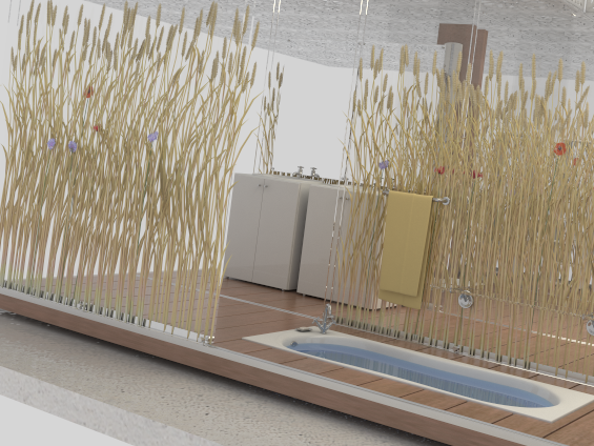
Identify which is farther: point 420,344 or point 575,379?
point 420,344

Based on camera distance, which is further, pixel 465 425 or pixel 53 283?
pixel 53 283

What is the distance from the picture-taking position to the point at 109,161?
5099mm

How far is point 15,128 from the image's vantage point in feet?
18.2

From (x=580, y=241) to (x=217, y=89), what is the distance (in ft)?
6.74

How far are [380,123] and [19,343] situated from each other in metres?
2.38

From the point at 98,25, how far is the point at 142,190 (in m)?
0.99

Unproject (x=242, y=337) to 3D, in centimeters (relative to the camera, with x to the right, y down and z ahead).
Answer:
(-29, 61, 505)

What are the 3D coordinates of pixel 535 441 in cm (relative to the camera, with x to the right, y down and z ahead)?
(95, 87, 376)

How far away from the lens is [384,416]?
13.6 feet

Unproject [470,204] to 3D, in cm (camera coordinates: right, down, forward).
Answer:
(98, -10, 524)

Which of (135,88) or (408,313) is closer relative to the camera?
(135,88)

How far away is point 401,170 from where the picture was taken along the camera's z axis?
5492 millimetres

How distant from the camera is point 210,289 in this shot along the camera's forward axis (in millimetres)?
4703

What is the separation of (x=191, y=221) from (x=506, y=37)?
202 cm

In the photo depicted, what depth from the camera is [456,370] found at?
196 inches

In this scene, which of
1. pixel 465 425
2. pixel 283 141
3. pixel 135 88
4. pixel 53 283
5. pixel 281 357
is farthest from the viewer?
pixel 283 141

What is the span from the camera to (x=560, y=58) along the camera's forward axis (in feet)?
16.2

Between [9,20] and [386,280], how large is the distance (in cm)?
274

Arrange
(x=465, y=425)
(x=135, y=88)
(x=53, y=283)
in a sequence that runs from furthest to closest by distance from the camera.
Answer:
(x=53, y=283)
(x=135, y=88)
(x=465, y=425)

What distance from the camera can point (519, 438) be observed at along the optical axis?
12.5 feet

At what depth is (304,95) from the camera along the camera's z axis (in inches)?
290

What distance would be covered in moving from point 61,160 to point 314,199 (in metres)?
1.99
